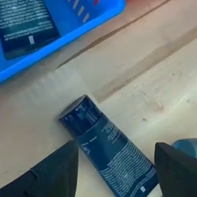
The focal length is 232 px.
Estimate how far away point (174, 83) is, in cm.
21.5
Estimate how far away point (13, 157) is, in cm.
17.6
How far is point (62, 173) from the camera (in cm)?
7.4
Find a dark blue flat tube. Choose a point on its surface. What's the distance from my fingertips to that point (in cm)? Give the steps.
Where the fingertips would meet: pixel (117, 151), depth ≈ 11.0 cm
Dark blue flat tube: pixel (111, 155), depth ≈ 17.4 cm
Forward = object depth - fingertip depth = 17.4 - 11.0 = 6.4 cm
Right of the fingertips ≈ 0.2 cm
Down from the fingertips ≈ 1.4 cm
Total distance = √(forward² + right² + down²) = √(6.4² + 0.2² + 1.4²) = 6.6 cm
